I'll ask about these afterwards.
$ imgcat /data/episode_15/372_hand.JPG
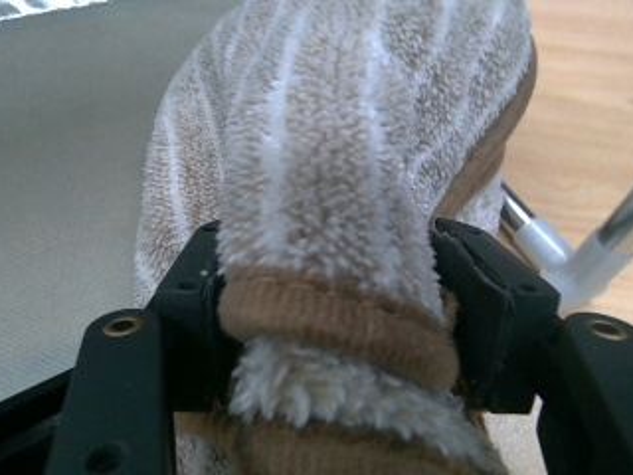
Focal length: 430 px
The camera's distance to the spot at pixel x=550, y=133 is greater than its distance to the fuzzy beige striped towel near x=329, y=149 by 0.10 metres.
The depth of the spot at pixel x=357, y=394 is 0.06 metres.
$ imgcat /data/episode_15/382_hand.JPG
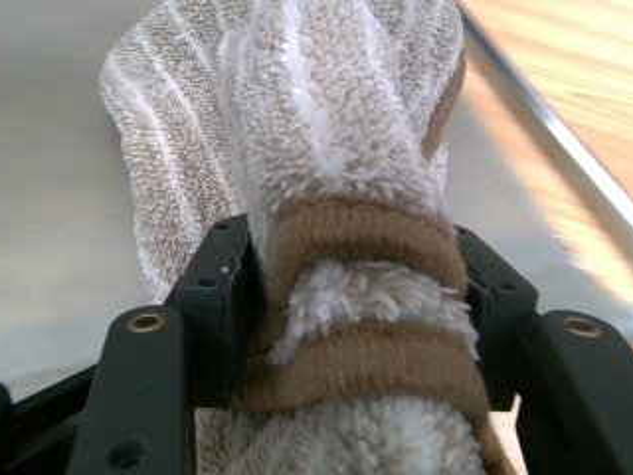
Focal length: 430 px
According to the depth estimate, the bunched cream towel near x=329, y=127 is 0.08 metres from the camera.
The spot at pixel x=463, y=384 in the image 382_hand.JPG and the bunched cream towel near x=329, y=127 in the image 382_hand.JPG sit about 0.05 metres from each other.
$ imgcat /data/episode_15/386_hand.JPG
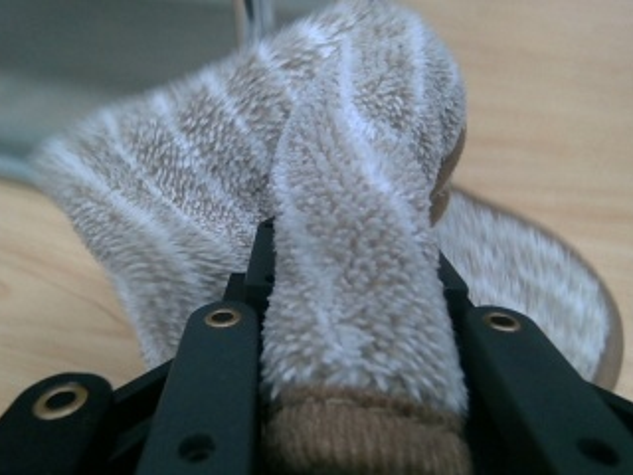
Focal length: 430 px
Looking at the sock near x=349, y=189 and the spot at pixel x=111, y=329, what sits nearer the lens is the sock near x=349, y=189.
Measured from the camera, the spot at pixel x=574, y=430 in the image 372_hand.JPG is 0.06 metres away.
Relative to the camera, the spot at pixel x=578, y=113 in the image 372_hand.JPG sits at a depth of 0.19 metres.
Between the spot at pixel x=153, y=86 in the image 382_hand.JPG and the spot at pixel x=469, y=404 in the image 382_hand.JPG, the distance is 0.14 metres.
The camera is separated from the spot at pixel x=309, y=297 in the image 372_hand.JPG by 0.07 metres.
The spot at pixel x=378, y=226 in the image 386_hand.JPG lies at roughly 0.08 metres from the camera.
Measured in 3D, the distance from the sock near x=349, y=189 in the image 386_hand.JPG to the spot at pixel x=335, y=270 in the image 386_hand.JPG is 0.02 metres.
